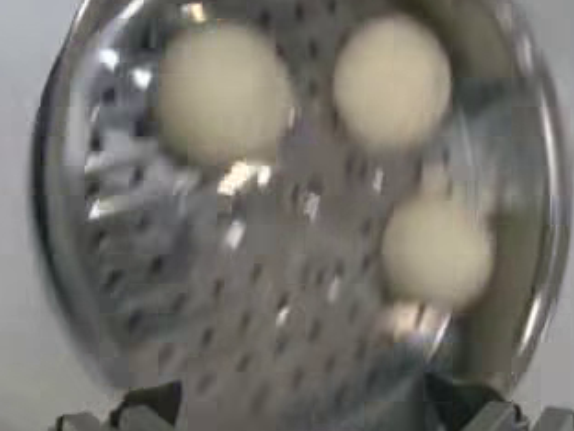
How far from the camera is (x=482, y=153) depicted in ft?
1.339

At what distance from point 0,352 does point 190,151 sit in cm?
21.9

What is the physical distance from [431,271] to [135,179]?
185 mm

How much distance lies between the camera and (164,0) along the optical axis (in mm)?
328

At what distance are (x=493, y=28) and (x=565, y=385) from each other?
1.138ft

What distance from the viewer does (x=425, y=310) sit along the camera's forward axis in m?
0.389

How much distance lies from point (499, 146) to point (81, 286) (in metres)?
0.273

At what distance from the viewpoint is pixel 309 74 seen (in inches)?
14.62

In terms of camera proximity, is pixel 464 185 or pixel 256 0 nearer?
pixel 256 0

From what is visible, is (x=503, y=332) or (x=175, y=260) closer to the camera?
(x=175, y=260)

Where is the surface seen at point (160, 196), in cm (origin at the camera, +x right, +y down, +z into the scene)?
(-6.7, -1.0, 32.4)

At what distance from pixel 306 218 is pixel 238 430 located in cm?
12.8

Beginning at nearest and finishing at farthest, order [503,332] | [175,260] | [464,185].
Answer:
[175,260] → [503,332] → [464,185]

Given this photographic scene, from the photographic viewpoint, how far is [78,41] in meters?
0.246

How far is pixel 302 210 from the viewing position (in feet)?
1.190

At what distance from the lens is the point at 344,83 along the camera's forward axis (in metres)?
0.363

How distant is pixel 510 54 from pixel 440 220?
0.349 ft

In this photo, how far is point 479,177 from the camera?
0.410 meters

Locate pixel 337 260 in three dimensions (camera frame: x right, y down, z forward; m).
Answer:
(0.031, 0.028, 0.371)

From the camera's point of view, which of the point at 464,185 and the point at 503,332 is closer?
the point at 503,332

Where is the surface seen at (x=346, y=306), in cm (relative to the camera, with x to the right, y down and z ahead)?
(3.7, 5.6, 37.1)

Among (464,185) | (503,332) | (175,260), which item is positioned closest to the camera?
(175,260)

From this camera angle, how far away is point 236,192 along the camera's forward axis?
0.344 meters
